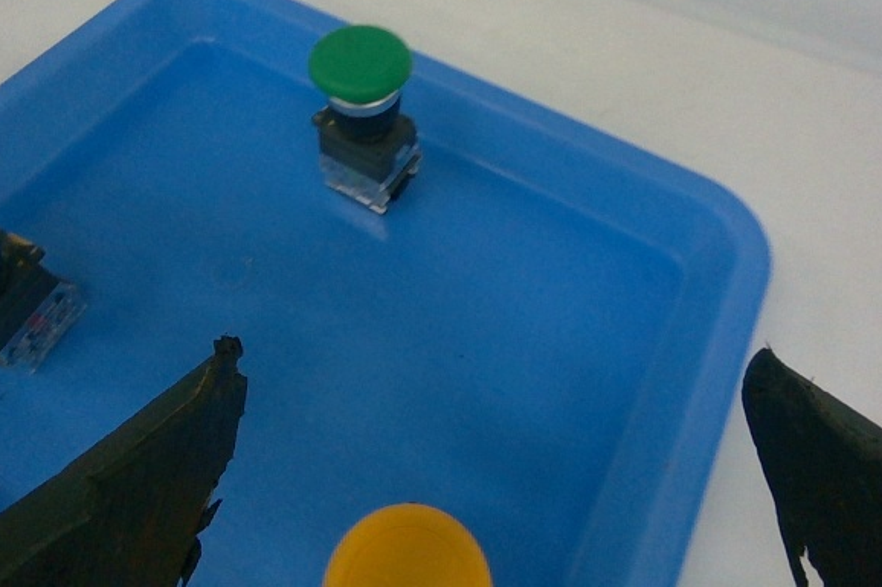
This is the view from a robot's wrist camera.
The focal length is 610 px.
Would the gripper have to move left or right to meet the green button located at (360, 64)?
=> left
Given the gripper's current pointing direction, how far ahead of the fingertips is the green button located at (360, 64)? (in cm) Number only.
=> 14.1
